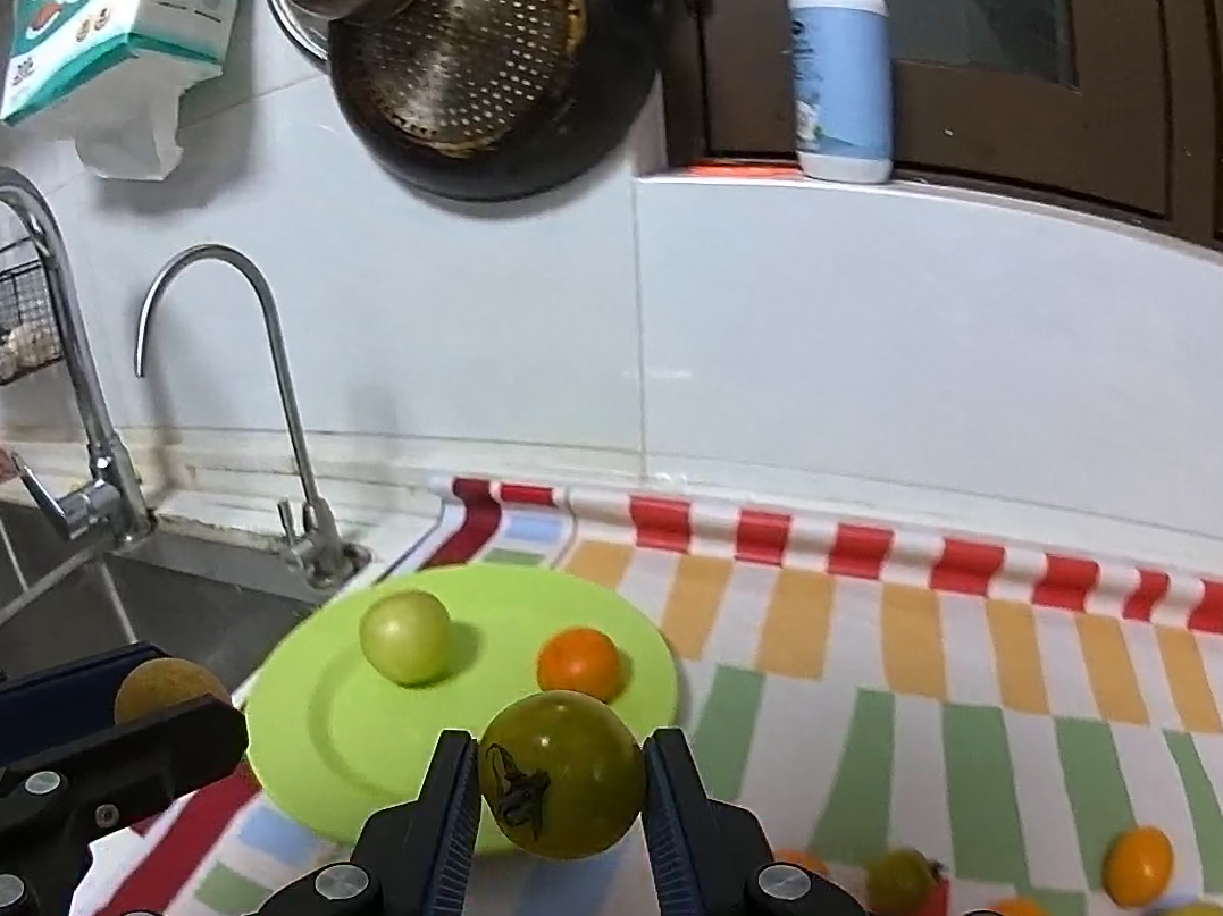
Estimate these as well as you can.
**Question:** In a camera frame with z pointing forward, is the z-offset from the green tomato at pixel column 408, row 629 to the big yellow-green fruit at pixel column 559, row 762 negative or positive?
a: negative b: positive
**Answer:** a

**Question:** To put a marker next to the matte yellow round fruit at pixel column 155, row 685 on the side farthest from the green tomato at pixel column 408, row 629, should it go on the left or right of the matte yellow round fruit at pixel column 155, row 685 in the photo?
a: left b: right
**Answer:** a

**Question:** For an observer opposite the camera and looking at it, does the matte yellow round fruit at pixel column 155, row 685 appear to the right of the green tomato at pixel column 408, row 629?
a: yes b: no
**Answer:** a

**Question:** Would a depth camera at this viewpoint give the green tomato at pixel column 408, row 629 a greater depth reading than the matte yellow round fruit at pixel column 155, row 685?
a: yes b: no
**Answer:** a

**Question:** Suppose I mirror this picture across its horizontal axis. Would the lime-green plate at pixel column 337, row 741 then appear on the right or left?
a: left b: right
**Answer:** a

